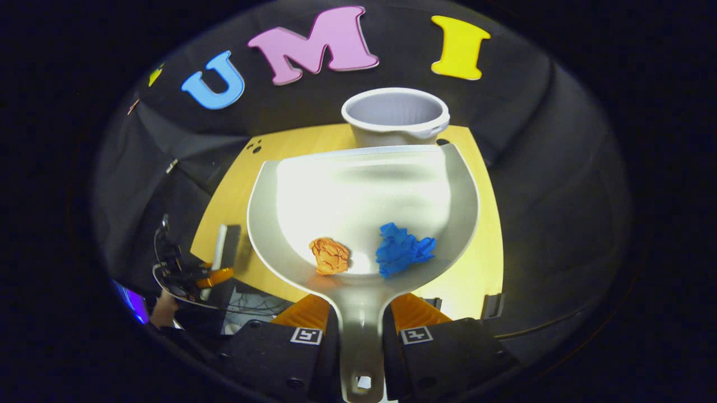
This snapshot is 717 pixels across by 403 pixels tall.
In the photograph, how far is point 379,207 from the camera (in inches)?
6.62

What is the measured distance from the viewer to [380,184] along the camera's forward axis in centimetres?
17.3

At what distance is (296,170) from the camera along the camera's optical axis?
0.590 ft

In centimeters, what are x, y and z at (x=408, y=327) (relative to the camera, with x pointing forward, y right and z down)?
(7.3, 2.6, 7.4)

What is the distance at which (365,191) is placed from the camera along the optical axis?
17.4 centimetres

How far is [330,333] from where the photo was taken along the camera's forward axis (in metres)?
0.069

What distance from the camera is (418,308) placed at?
3.60 inches

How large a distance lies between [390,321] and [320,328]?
1.57 inches

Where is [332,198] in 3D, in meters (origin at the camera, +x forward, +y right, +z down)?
(0.176, -0.027, -0.009)

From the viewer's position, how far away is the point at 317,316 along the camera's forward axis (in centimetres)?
8.6

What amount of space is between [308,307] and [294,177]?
0.468ft

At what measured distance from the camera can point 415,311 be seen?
0.088 metres

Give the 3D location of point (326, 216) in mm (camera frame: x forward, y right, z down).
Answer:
(171, -32, 12)

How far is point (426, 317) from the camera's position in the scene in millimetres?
79
